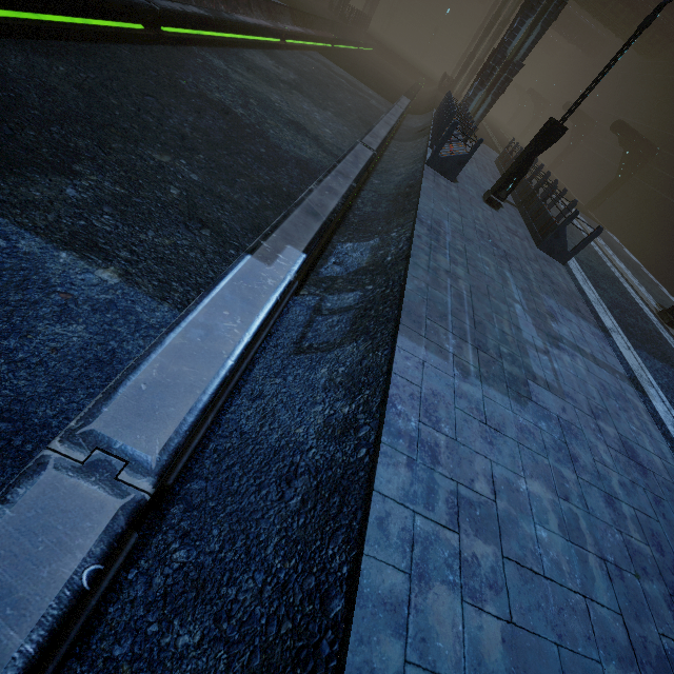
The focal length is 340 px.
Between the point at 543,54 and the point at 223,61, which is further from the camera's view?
the point at 543,54

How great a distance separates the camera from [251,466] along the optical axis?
10.0ft

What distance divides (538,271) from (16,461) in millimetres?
9723

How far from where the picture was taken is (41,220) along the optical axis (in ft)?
12.9

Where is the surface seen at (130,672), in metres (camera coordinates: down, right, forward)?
(2.02, -1.24, 2.03)

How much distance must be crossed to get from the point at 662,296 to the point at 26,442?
21.6 m

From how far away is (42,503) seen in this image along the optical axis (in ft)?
6.18

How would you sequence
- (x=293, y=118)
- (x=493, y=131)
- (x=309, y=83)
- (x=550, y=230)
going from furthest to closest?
(x=493, y=131)
(x=309, y=83)
(x=293, y=118)
(x=550, y=230)

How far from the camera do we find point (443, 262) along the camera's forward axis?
230 inches

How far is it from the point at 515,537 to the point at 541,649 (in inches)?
27.1

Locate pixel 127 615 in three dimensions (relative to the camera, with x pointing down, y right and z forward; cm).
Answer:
(183, -138, 222)

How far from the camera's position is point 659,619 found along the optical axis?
9.74 ft

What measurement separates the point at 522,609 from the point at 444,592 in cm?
70

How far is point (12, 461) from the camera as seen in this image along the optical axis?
249 cm

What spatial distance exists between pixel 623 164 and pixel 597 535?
3025 centimetres

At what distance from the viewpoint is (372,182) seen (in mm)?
9820

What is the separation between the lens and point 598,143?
29797mm

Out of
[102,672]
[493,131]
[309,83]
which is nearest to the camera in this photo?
[102,672]

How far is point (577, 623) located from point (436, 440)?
162 cm

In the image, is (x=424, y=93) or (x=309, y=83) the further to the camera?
(x=424, y=93)

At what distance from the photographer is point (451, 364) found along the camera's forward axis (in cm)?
397

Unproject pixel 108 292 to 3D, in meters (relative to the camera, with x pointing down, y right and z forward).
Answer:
(-0.50, -2.53, 3.74)

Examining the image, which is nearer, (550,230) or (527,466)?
(527,466)
